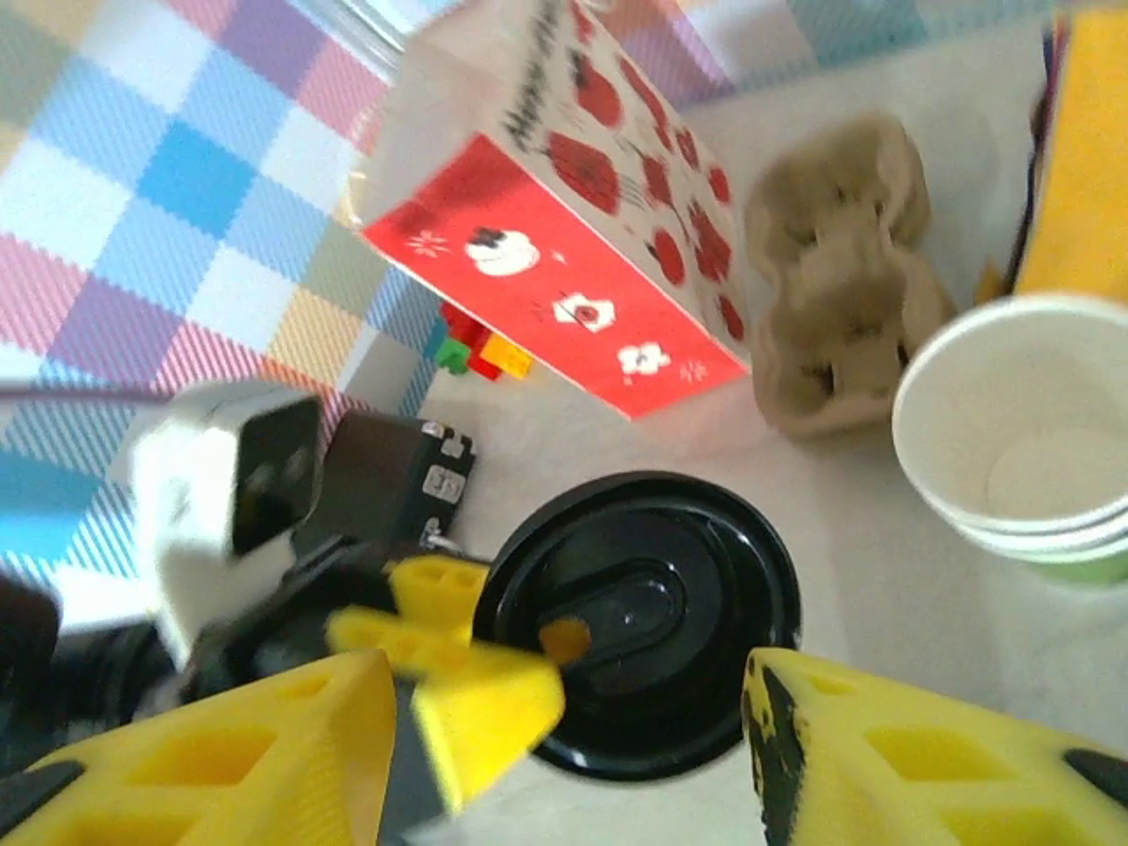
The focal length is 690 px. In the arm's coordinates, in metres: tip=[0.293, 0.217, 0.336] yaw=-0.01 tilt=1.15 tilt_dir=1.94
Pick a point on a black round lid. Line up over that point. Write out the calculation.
Black round lid: at (644, 619)
Spot straight below the gripper: (1048, 794)
Error right in the picture ~ -0.049 m
Error up in the picture ~ 0.038 m
Picture right, in the arm's axes = (cos(yaw), sin(yaw)) = (cos(-0.01), sin(-0.01)) = (1.000, -0.010)
Picture up, in the arm's axes = (-sin(yaw), cos(yaw)) = (0.010, 1.000)
Move = error right * picture right + error up * picture up = -0.049 * (1.000, -0.010) + 0.038 * (0.010, 1.000) = (-0.049, 0.038) m
New position = tip + move = (0.293, 0.217) + (-0.049, 0.038) = (0.244, 0.255) m
Distance to move = sqrt((-0.049)**2 + 0.038**2) = 0.062 m
Already lined up (within 0.02 m)? 0.062 >= 0.02, so no
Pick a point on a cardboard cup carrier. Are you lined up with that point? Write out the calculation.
Cardboard cup carrier: at (846, 282)
Spot straight below the gripper: (1048, 794)
Error right in the picture ~ -0.004 m
Error up in the picture ~ 0.259 m
Picture right, in the arm's axes = (cos(yaw), sin(yaw)) = (cos(-0.01), sin(-0.01)) = (1.000, -0.010)
Picture up, in the arm's axes = (-sin(yaw), cos(yaw)) = (0.010, 1.000)
Move = error right * picture right + error up * picture up = -0.004 * (1.000, -0.010) + 0.259 * (0.010, 1.000) = (-0.001, 0.259) m
New position = tip + move = (0.293, 0.217) + (-0.001, 0.259) = (0.292, 0.476) m
Distance to move = sqrt((-0.001)**2 + 0.259**2) = 0.259 m
Lined up (within 0.02 m)? 0.259 >= 0.02, so no
